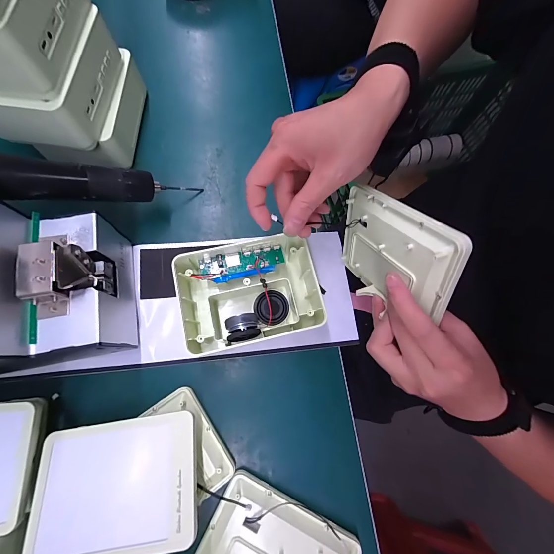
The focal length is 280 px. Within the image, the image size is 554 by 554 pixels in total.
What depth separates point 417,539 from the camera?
0.741 m

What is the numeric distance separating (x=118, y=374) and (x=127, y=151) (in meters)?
0.262

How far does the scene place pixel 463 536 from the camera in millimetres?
815

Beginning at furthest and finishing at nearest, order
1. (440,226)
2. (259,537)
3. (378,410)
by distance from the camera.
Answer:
(378,410) → (259,537) → (440,226)

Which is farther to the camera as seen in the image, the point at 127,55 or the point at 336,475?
the point at 127,55

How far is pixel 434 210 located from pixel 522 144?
4.60 inches

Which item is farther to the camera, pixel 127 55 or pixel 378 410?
pixel 378 410

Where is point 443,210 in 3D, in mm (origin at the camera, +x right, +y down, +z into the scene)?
(243, -97, 411)

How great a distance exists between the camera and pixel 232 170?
14.83 inches

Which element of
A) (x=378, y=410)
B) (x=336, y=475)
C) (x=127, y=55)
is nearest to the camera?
(x=336, y=475)

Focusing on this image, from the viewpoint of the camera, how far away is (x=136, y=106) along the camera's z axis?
0.372 metres

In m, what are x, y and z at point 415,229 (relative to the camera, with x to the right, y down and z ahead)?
(0.111, -0.038, 0.226)

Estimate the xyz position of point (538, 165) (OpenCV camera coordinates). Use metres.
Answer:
(0.321, -0.137, 0.346)

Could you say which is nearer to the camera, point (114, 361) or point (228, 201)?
point (114, 361)

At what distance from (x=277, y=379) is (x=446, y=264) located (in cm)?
21.2

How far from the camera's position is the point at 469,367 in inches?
8.35

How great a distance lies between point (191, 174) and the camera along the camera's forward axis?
1.225 ft

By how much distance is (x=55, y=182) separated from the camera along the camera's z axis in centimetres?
26.1

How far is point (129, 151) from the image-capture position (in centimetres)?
35.1

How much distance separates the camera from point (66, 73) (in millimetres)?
266

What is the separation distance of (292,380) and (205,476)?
125mm

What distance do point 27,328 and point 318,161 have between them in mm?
270

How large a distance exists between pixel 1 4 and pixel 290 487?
1.544 feet
